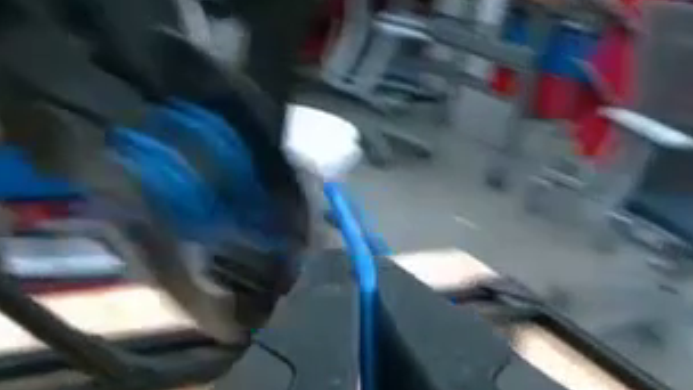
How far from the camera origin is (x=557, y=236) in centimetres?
321.5

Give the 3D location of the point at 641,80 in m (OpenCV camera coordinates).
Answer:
(0.881, -0.345, 2.269)

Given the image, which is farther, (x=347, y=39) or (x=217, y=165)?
(x=347, y=39)

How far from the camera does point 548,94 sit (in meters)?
3.579

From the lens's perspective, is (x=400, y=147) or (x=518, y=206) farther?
(x=400, y=147)

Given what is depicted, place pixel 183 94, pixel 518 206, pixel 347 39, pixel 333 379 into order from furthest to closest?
pixel 347 39
pixel 518 206
pixel 183 94
pixel 333 379

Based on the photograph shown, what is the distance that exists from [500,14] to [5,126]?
12.253 feet

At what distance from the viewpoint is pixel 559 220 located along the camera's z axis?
11.124ft

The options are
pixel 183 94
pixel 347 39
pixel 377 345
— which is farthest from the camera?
pixel 347 39

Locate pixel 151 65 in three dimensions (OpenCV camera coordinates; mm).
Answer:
(-55, -36, 201)

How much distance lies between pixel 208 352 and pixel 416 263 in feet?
1.189

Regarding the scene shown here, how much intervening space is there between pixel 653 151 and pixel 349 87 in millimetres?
1822

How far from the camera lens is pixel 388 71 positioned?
12.402ft

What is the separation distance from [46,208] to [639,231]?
1.699m

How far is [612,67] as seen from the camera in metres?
3.110

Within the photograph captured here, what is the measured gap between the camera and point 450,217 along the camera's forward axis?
10.519 ft

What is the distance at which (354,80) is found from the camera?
3.706 metres

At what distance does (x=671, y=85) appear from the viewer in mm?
2328

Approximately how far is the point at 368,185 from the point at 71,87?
3.188 meters

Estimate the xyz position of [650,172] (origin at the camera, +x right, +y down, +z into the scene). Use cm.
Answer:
(89.8, -7.1, 226.1)

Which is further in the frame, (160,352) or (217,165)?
(160,352)

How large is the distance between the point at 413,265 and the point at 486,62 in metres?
3.078

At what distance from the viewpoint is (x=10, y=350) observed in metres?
0.625
